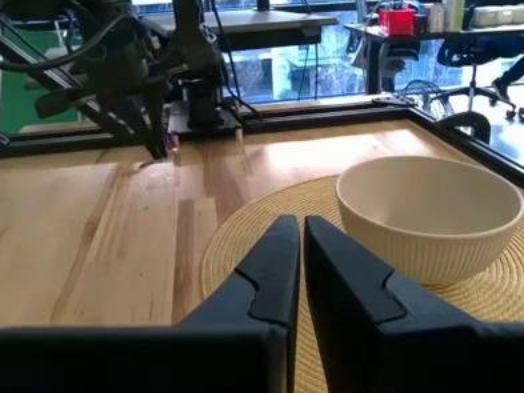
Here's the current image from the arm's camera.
If the hand keeps moving straight where it points, how far until the fingertips are level with the cream ribbed bowl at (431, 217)? A rough figure will do.
28 centimeters
Compute the lateral displacement of the cream ribbed bowl from the center of the fingertips. A rough figure will do.
15 centimeters right
